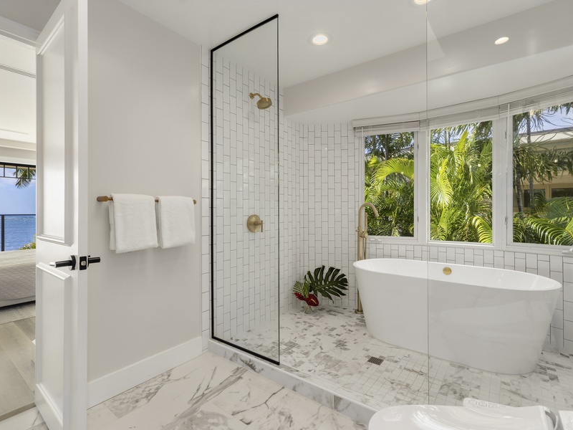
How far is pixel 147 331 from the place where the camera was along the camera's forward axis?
6.91 feet

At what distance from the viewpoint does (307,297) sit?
3.40m

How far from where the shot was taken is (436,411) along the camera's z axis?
0.97 metres

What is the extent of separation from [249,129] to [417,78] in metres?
1.44

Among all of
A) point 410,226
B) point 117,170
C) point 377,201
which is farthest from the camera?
point 377,201

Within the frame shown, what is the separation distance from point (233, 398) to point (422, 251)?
165cm

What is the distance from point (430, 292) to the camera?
1.53 metres

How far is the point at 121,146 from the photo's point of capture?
195 centimetres

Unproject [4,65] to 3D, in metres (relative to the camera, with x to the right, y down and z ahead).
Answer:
(-2.36, -1.25, 2.52)

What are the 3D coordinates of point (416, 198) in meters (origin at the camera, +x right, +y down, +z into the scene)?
(0.97, -0.12, 2.27)

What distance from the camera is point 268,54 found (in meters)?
2.17

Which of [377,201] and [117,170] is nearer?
[117,170]

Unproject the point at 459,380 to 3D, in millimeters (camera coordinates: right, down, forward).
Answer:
(781, 745, 1380)

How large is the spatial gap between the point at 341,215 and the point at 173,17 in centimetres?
254

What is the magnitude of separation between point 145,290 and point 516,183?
2182 mm

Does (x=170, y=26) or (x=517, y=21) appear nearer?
(x=517, y=21)

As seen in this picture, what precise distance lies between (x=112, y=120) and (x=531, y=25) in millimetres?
2158

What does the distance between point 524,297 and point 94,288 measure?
2.20 m

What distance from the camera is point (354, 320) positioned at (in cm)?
318

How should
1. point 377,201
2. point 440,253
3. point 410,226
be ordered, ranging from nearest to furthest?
point 440,253 < point 410,226 < point 377,201

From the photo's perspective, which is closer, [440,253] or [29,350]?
[440,253]

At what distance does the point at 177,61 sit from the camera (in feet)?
7.56

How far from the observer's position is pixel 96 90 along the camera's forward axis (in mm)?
1821
